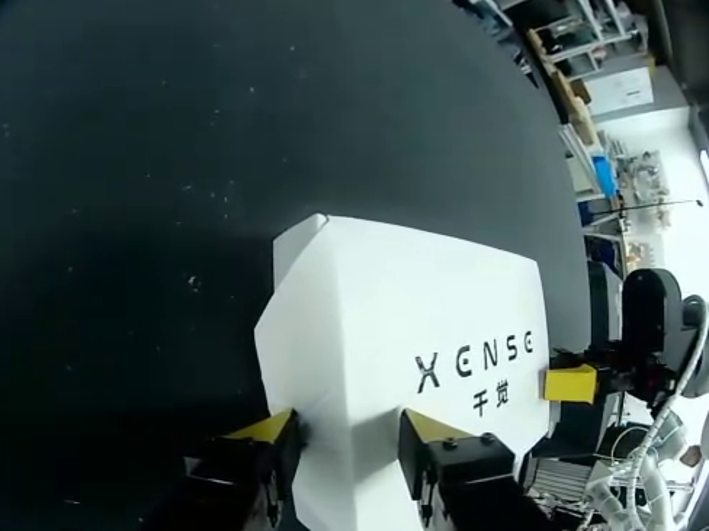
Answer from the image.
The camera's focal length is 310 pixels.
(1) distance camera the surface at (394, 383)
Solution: Roughly 113mm.
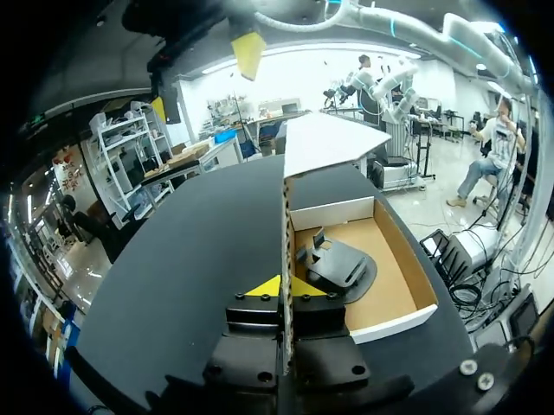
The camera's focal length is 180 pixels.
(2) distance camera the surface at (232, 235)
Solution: Roughly 343mm.
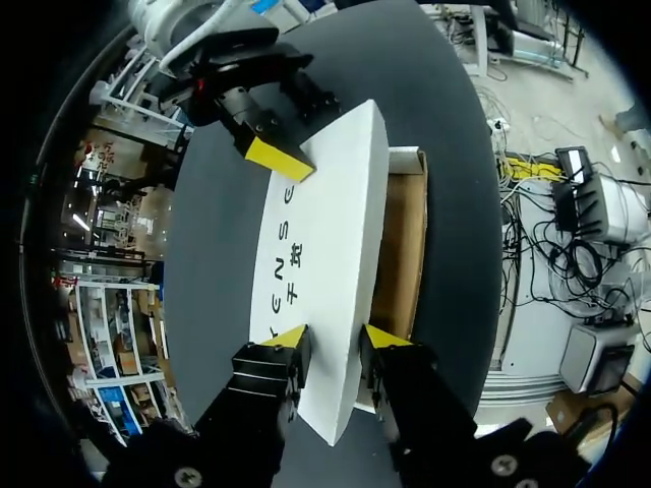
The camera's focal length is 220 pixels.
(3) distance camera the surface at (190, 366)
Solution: Roughly 376mm.
